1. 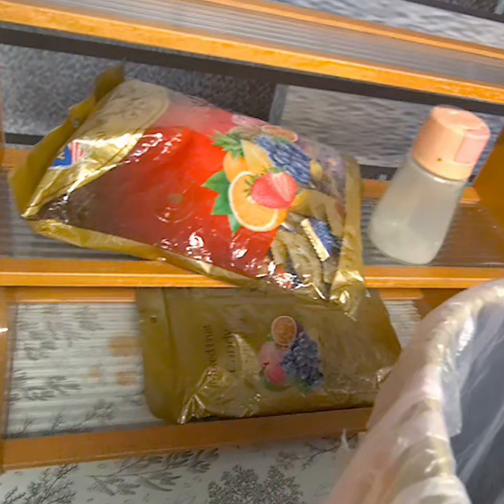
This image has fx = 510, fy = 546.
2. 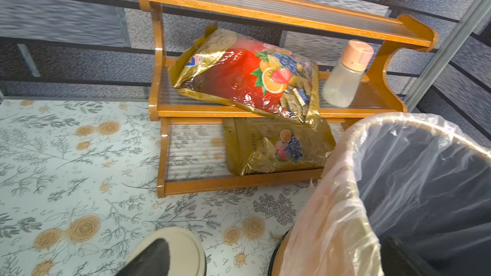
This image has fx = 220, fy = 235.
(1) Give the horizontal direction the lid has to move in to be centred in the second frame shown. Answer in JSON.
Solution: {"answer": "left"}
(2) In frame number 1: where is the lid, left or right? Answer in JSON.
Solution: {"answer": "right"}
